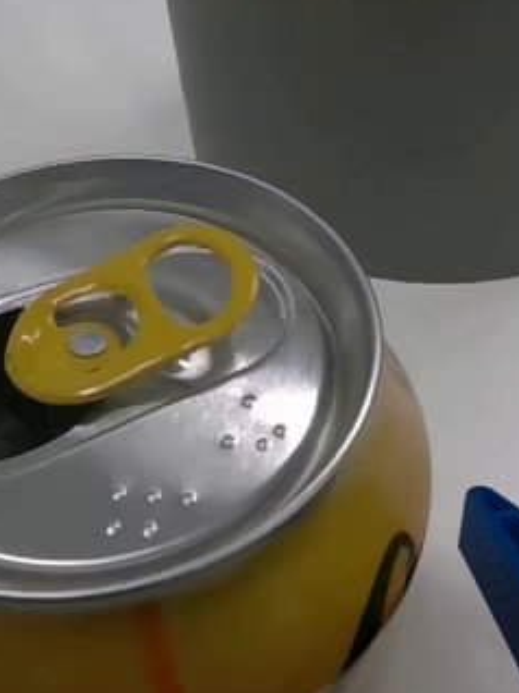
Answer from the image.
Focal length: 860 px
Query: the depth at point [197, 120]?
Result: 10.8 in
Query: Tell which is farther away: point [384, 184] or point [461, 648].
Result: Point [384, 184]
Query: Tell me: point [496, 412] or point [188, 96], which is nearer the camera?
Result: Point [496, 412]
